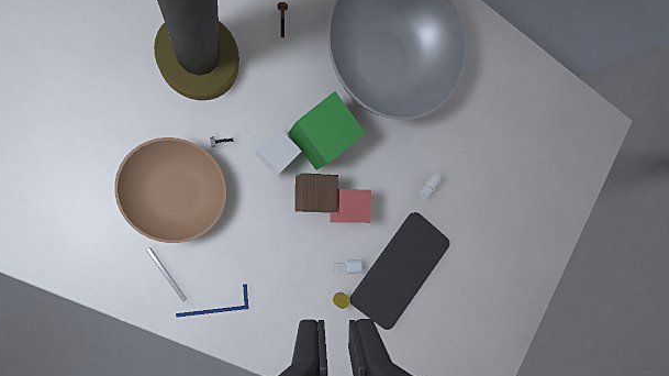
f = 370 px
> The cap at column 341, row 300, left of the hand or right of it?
I'd say right.
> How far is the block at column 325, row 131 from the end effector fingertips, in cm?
My estimate: 30.5 cm.
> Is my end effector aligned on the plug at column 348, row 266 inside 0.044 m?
no
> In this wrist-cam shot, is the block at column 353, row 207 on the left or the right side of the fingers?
Right, judging by the image.
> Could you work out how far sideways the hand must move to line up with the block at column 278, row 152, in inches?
Best guess: 1.8 in to the left.
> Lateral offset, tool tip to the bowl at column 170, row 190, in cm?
Approximately 17.0 cm to the left.
